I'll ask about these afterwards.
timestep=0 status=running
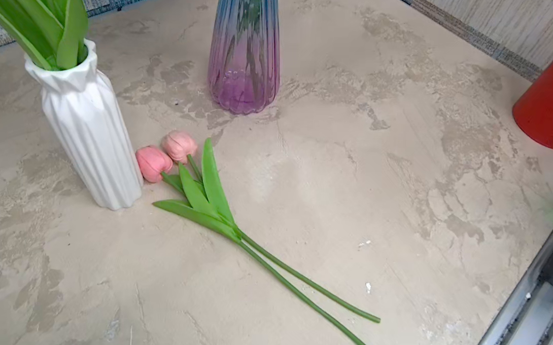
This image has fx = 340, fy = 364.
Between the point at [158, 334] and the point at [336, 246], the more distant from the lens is the point at [336, 246].
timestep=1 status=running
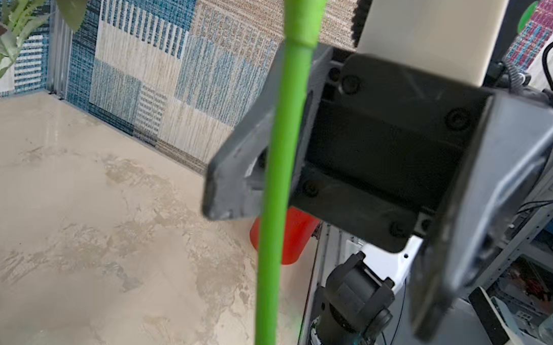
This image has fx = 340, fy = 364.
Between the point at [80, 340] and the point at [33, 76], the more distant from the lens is the point at [33, 76].
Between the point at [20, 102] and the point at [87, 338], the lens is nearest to the point at [87, 338].
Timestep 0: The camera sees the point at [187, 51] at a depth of 0.565 metres.
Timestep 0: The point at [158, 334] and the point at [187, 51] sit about 0.414 metres from each other.
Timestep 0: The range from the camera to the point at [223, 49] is 0.438 metres.
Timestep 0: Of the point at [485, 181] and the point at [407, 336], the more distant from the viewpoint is the point at [485, 181].
